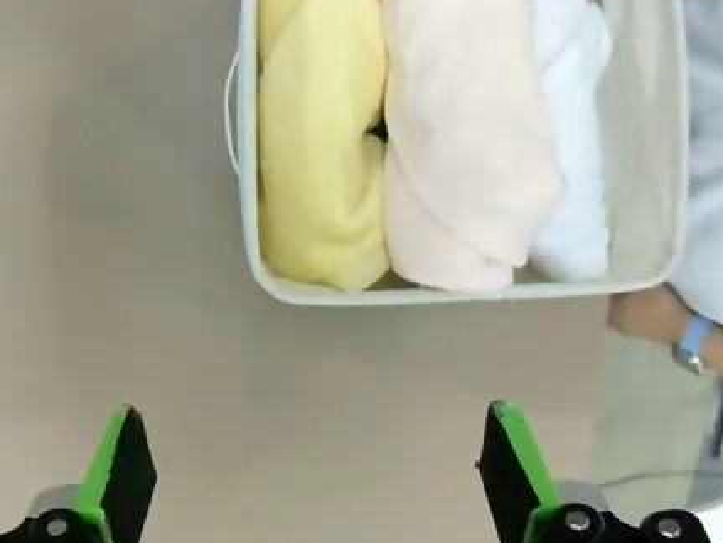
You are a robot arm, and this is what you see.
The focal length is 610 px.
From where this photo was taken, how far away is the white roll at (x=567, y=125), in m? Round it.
0.40 meters

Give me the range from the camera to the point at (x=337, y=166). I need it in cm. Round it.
36 centimeters

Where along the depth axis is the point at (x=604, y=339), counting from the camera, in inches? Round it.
21 inches

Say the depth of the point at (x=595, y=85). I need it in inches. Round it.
17 inches

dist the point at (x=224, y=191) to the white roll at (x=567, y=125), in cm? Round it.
25 centimeters

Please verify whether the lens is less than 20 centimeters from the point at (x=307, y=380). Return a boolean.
false

